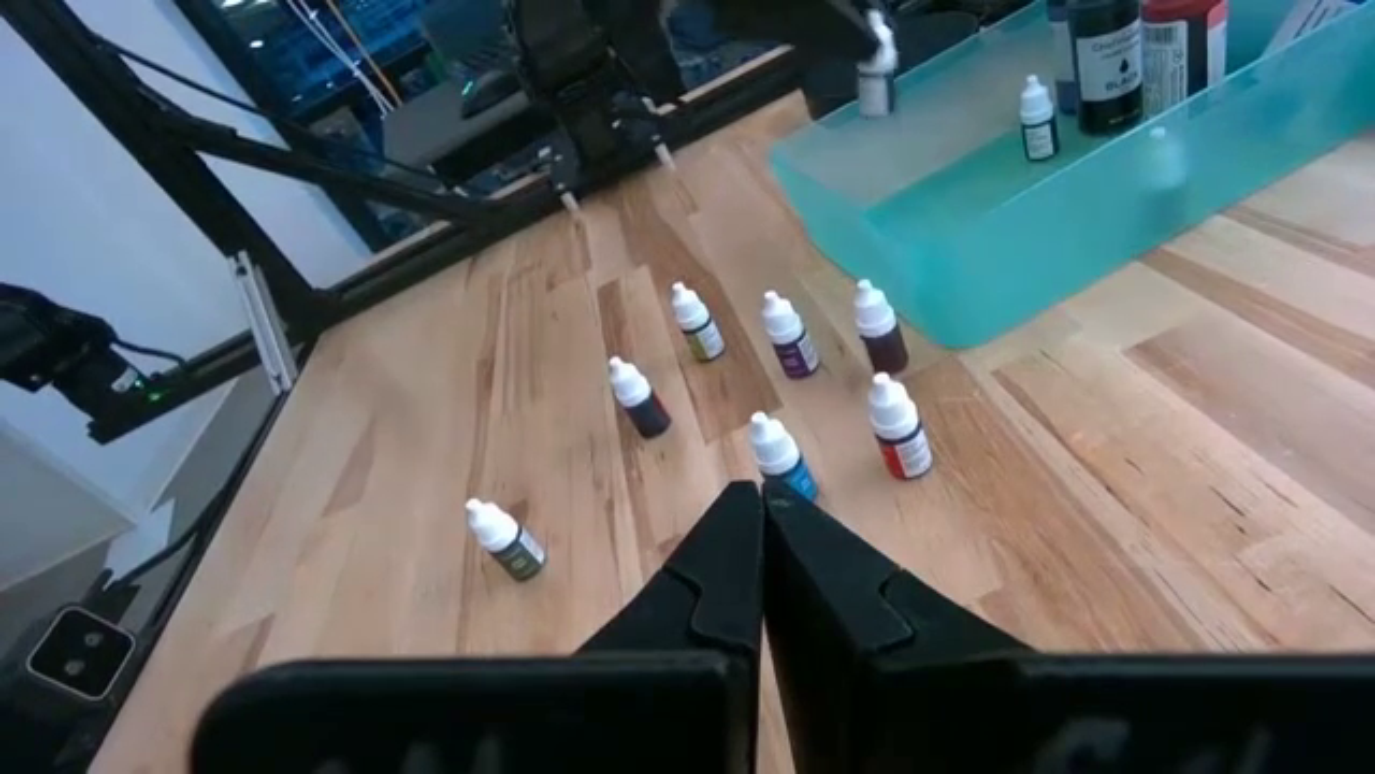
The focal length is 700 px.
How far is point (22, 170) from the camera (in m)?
2.01
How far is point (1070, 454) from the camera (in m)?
0.27
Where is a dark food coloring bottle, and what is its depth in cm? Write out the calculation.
Location: (637, 398)
Opposite edges: (612, 358), (659, 433)
Apparent size = √((659 - 612)² + (433 - 358)²) = 89 px
Physical size ≈ 4.7 cm
Distance from the camera = focal length × physical size / apparent size = 700 × 4.7 / 89 = 37.0 cm
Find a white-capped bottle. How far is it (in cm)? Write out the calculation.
Location: (699, 330)
Opposite edges: (676, 282), (713, 357)
Apparent size = √((713 - 676)² + (357 - 282)²) = 84 px
Physical size ≈ 4.8 cm
Distance from the camera = focal length × physical size / apparent size = 700 × 4.8 / 84 = 40.0 cm
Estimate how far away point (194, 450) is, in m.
0.64
